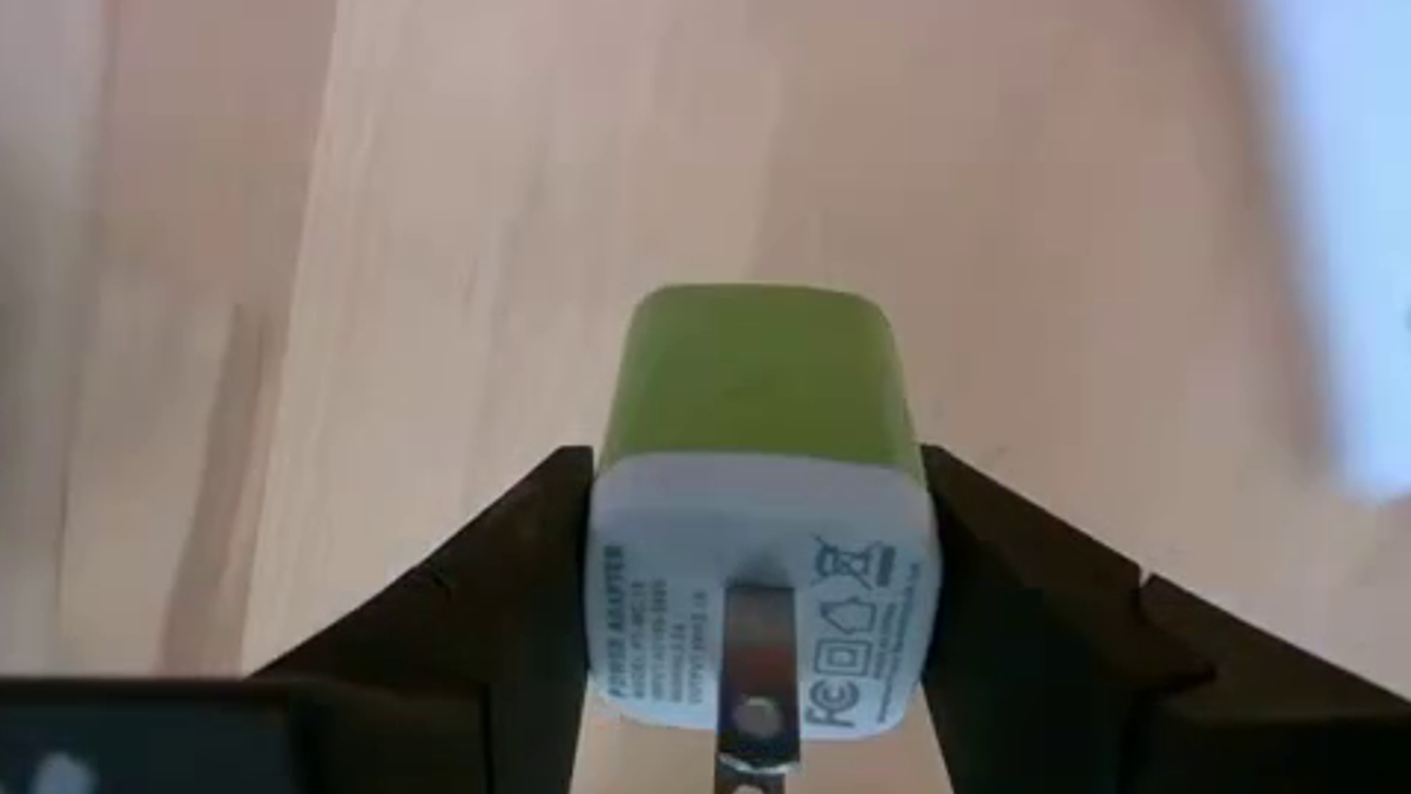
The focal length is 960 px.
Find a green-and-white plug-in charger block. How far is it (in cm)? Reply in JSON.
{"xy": [760, 488], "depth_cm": 8.3}
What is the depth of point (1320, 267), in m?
0.17
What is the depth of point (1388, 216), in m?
0.17
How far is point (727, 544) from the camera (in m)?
0.08
